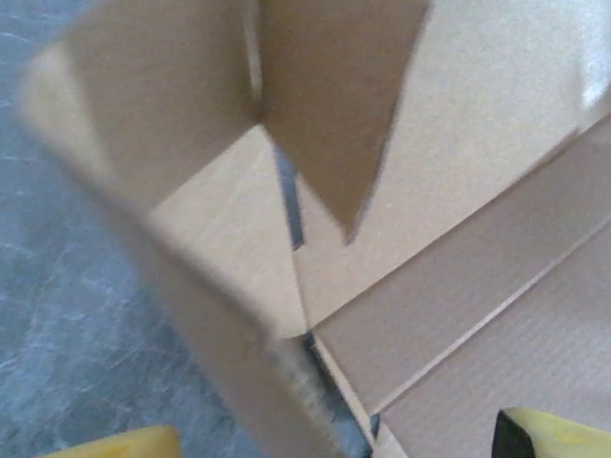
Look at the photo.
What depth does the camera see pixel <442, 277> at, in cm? 20.5 cm
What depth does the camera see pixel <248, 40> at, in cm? 8.6 cm
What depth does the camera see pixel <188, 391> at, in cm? 17.0 cm
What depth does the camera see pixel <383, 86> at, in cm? 6.5 cm
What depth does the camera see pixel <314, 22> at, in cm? 7.3 cm
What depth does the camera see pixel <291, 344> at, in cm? 18.2 cm
